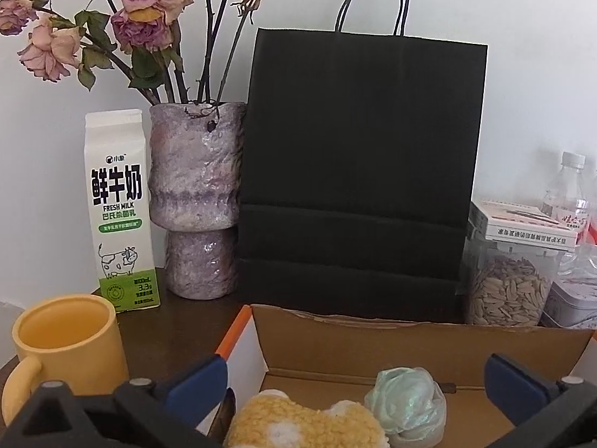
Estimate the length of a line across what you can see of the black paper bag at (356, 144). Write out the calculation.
True span ~ 24.9 cm
Opposite edges: (244, 132), (475, 157)
Span in pixels = sqrt((475 - 244)**2 + (157 - 132)**2) = 232 px
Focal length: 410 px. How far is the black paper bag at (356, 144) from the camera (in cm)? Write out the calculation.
Distance from the camera = focal length * true span / span in pixels = 410 * 24.9 / 232 = 44.0 cm
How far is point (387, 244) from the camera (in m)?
0.447
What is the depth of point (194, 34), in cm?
46.1
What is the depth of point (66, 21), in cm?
28.9
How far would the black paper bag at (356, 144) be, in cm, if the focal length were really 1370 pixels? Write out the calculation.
Distance from the camera = focal length * true span / span in pixels = 1370 * 24.9 / 232 = 147.0 cm
